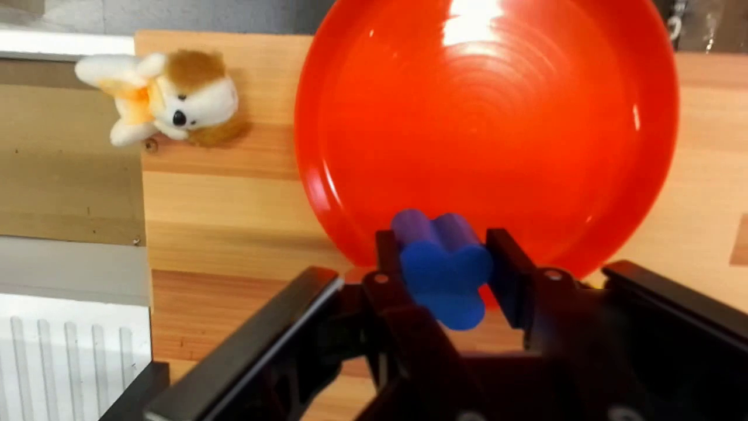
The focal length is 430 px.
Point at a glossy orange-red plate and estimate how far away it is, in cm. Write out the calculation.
Location: (480, 134)
Endpoints: (294, 139), (675, 139)
Apparent size = 675 - 294 = 381 px
Real size ≈ 18.0 cm
Distance = focal length · real size / apparent size = 430 · 18.0 / 381 = 20.3 cm
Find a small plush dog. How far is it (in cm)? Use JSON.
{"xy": [176, 99], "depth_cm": 19.9}
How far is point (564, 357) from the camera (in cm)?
8.8
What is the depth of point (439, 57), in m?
0.212
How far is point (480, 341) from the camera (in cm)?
23.6
